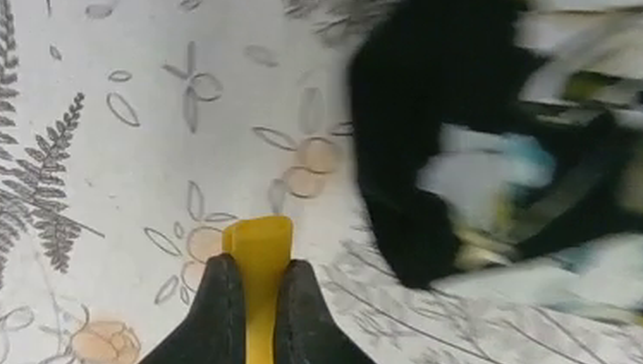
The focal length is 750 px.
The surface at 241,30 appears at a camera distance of 168mm.
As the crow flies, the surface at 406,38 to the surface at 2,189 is 107mm.
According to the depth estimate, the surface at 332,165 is 180mm from the camera.
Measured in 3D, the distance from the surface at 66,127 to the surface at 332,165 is 65mm.
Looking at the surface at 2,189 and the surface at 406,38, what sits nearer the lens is the surface at 406,38.
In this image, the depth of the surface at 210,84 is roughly 173mm.
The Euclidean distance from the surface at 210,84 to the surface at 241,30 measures 15mm.
